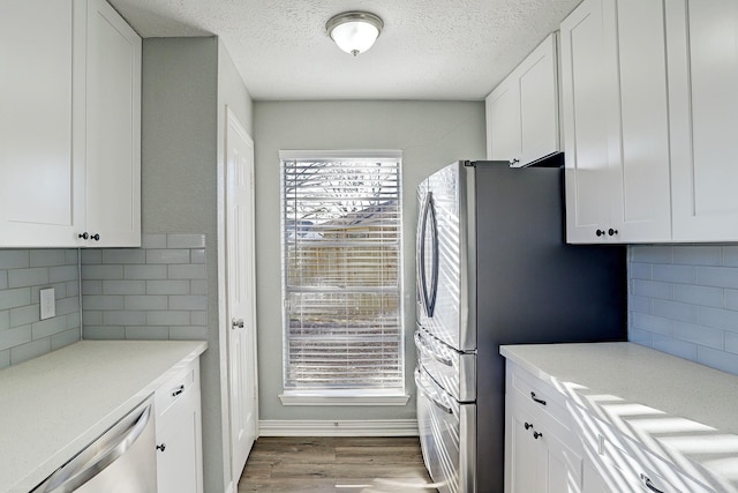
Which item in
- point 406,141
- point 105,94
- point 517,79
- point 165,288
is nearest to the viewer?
point 105,94

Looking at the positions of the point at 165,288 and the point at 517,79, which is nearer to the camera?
the point at 165,288

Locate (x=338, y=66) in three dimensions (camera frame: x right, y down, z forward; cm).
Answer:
(-18, -105, 243)

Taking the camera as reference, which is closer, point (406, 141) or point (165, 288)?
point (165, 288)

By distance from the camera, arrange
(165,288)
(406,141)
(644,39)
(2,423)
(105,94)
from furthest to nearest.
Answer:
(406,141) → (165,288) → (105,94) → (644,39) → (2,423)

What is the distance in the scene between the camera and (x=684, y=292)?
65.9 inches

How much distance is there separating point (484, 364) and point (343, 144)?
1.82m

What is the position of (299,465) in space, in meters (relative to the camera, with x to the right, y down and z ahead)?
(-0.44, 1.37, 2.60)

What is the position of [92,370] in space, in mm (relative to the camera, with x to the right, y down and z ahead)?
(-1023, 457, 1538)

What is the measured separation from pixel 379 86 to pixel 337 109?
0.40m

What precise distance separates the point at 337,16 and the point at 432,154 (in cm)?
133

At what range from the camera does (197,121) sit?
2.04 metres

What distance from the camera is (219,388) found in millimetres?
2037

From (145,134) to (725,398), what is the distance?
250cm

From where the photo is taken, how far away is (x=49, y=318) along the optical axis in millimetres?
1790

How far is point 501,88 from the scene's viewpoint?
2684mm

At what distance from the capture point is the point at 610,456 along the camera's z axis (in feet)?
3.82

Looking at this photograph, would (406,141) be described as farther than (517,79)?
Yes

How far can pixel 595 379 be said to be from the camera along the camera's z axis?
1.39m

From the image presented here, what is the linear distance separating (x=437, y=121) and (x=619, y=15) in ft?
5.03

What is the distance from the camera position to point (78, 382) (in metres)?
1.39

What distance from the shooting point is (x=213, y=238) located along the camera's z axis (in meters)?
2.03

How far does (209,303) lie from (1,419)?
97 cm
